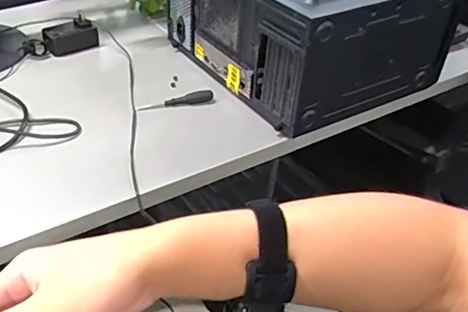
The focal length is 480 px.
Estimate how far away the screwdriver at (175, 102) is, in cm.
71.3
